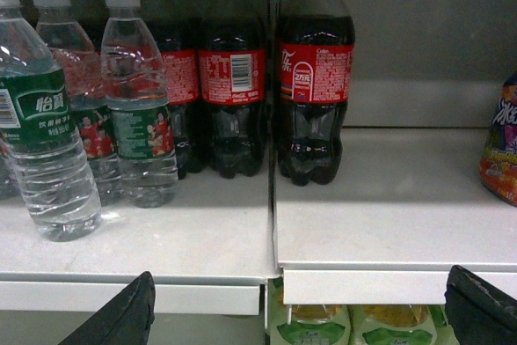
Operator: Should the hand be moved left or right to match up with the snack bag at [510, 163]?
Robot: right
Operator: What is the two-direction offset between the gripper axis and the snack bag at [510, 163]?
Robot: Right: 10.0 in / down: 3.3 in
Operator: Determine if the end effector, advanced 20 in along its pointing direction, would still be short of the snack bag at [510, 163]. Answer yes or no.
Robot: No
